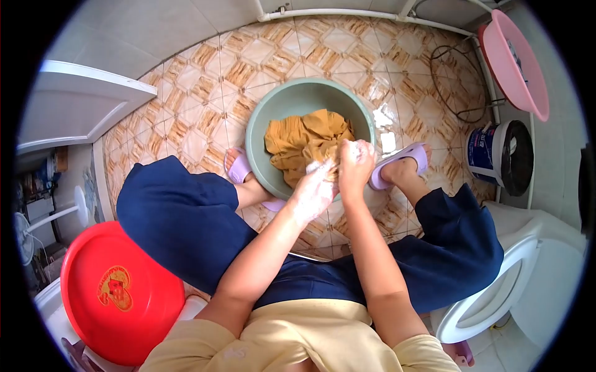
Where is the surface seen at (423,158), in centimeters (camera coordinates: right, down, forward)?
(40.3, -11.2, 54.0)

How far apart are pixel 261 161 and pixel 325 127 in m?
0.208

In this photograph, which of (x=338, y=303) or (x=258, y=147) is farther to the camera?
(x=258, y=147)

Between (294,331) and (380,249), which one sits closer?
(294,331)

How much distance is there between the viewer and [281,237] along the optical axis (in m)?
0.339

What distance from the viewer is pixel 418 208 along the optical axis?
424mm

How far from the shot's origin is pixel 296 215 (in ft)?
1.134

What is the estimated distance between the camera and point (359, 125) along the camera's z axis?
0.547 m

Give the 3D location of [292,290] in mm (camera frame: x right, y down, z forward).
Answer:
(-21, 178, 313)

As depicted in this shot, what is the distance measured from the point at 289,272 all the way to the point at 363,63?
687 millimetres

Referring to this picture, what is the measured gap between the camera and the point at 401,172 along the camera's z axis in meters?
0.522

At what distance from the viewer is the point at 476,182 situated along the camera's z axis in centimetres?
59.9

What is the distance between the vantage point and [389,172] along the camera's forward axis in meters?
0.559

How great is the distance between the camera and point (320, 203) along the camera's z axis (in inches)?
14.31

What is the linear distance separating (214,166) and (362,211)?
1.783 ft

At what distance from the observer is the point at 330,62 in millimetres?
541

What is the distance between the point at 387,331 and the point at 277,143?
0.521m

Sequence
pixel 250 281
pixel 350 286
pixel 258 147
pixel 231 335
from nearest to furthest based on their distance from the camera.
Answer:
pixel 231 335
pixel 250 281
pixel 350 286
pixel 258 147

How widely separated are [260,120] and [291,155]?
0.141 m

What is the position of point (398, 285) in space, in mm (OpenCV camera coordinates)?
(179, 175, 294)

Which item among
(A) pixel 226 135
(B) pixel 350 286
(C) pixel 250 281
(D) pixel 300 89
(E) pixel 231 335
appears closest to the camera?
(E) pixel 231 335

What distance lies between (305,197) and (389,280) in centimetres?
22.3

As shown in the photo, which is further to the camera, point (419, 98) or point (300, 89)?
point (419, 98)
